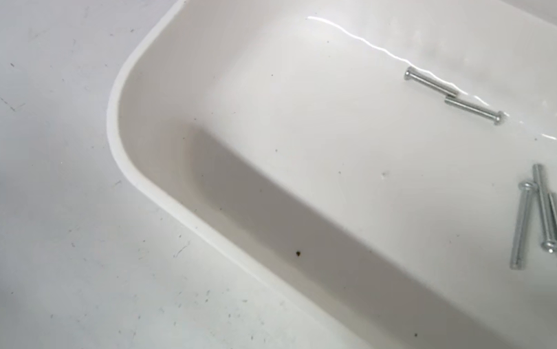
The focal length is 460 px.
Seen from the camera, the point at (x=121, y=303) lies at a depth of two hundred fifty millimetres.
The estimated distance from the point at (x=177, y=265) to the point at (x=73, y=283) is fifty-five millimetres.
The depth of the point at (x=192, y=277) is two hundred fifty millimetres.
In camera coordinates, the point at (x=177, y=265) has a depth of two hundred fifty-three millimetres.
